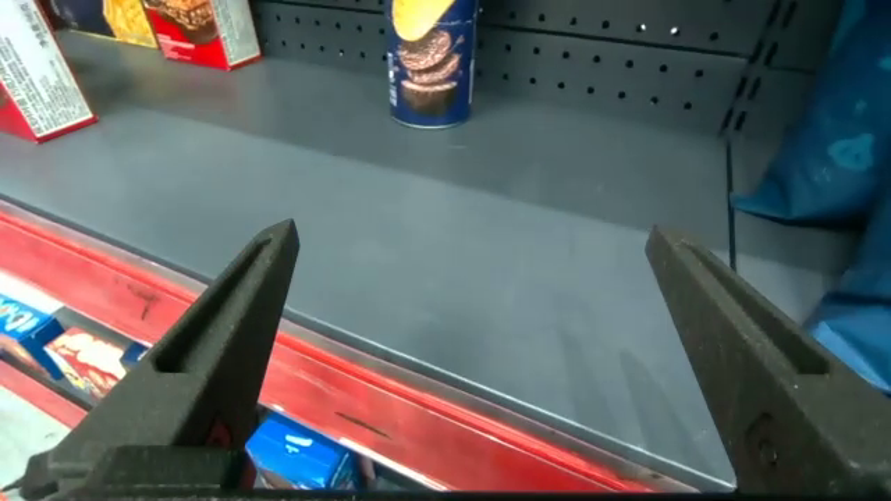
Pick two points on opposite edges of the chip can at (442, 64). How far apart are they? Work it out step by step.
Real span ≈ 6.7 cm
Endpoints: (389, 64), (474, 64)
Span in pixels = 474 - 389 = 85 px
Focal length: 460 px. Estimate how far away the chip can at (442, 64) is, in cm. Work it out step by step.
Depth = focal length · real span / span in pixels = 460 · 6.7 / 85 = 36.3 cm
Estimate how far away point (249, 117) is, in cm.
38.3
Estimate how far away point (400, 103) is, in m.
0.370
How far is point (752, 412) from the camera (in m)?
0.080
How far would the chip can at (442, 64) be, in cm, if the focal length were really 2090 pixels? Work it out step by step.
Depth = focal length · real span / span in pixels = 2090 · 6.7 / 85 = 164.7 cm
